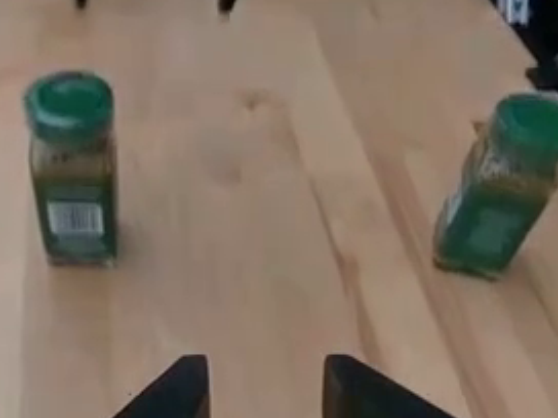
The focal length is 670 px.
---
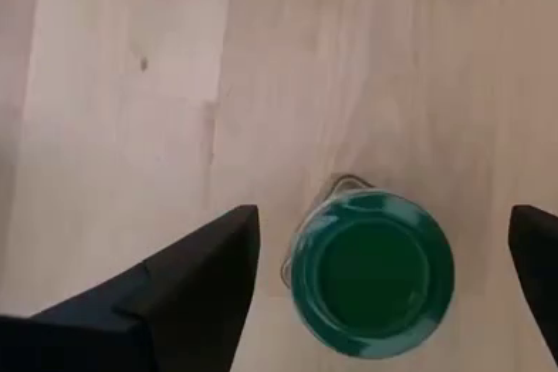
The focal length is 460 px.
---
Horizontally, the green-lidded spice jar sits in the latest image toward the right.
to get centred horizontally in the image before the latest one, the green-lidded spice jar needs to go right.
